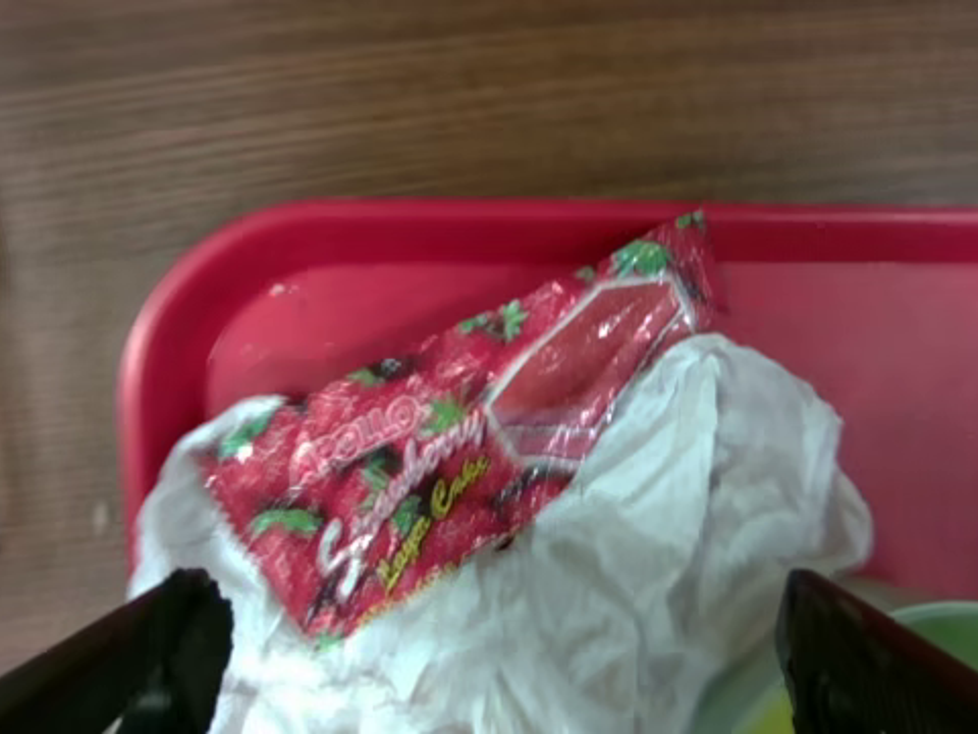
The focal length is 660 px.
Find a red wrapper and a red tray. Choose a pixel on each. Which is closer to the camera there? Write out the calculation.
Red wrapper: at (396, 472), depth ≈ 16.0 cm
Red tray: at (899, 302), depth ≈ 18.9 cm
Depths: 16.0 < 18.9
Closer to the camera: red wrapper
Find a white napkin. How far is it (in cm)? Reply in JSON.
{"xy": [573, 639], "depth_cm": 15.5}
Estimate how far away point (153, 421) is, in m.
0.15
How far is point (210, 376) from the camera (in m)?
0.16
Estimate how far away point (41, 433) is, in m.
0.16
